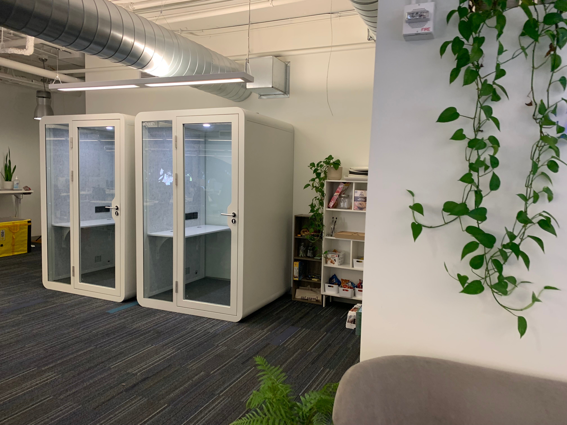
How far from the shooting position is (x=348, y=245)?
4.71 metres

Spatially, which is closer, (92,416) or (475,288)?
(475,288)

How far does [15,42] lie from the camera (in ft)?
16.7

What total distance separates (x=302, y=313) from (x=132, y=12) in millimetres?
3657

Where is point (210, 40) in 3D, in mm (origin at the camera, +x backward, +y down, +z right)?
(-5383, -2279, -971)

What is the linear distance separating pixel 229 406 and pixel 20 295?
11.5 feet

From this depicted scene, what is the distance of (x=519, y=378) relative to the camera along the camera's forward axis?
146 cm

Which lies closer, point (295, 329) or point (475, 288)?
point (475, 288)

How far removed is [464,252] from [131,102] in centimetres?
557

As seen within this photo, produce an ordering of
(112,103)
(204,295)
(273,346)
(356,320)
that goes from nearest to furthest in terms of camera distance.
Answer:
(356,320) < (273,346) < (204,295) < (112,103)

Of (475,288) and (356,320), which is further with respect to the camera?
(356,320)

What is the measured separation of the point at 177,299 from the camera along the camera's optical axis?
4.29m

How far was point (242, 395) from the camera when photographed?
2.70 m

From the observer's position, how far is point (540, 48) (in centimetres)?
144

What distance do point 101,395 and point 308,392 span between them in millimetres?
1358

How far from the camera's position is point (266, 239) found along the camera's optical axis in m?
4.46

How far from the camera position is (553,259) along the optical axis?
1.48 meters

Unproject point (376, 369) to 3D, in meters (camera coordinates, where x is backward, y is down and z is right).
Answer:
(-1.49, 0.58, 0.34)

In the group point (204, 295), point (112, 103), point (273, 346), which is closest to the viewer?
point (273, 346)

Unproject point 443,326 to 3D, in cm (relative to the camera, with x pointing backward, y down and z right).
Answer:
(-164, 46, 65)

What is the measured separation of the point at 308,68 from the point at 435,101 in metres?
3.58

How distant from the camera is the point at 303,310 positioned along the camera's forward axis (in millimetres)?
4488

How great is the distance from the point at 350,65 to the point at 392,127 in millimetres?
3347
